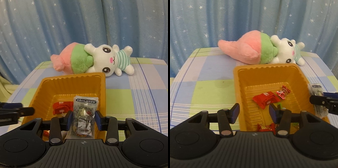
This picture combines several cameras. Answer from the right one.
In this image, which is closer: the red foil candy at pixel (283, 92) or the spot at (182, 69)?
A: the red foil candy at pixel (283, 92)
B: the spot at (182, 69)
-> A
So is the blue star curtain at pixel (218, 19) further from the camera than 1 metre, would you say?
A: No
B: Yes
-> A
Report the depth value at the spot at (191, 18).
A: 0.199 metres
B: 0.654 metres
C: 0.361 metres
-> C
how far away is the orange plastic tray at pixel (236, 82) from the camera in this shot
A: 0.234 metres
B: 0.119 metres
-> A
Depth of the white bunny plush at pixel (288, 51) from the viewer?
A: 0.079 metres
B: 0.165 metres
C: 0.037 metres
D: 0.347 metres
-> D
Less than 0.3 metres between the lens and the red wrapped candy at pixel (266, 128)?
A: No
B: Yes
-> B
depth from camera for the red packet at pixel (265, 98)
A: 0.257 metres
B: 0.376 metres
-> A
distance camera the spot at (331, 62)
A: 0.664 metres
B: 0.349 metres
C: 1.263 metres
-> A
